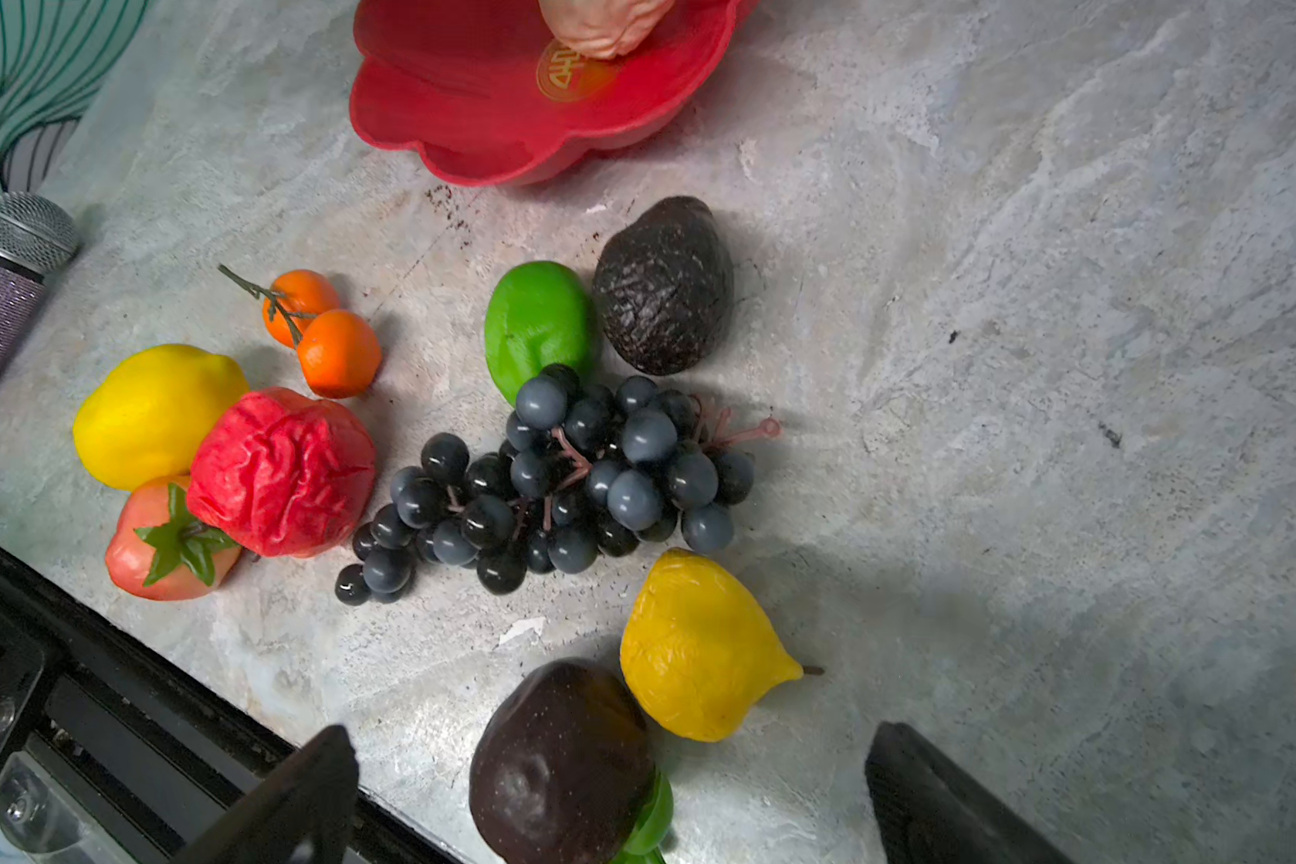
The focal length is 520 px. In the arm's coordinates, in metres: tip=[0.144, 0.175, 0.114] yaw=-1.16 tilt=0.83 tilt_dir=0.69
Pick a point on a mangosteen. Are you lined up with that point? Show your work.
Mangosteen: at (562, 769)
Spot straight below the gripper: (671, 710)
Offset right in the image ~ -0.031 m
Offset up in the image ~ -0.014 m
Image right, in the arm's axes = (cos(yaw), sin(yaw)) = (cos(-1.16), sin(-1.16)) = (0.399, -0.917)
Image up, in the arm's axes = (-sin(yaw), cos(yaw)) = (0.917, 0.399)
Move = offset right * image right + offset up * image up = -0.031 * (0.399, -0.917) + (-0.014) * (0.917, 0.399) = (-0.025, 0.023) m
Goal = tip + move = (0.144, 0.175) + (-0.025, 0.023) = (0.119, 0.198) m
Length of the move = sqrt((-0.025)**2 + 0.023**2) = 0.034 m
Lined up (within 0.02 m)? 0.034 >= 0.02, so no
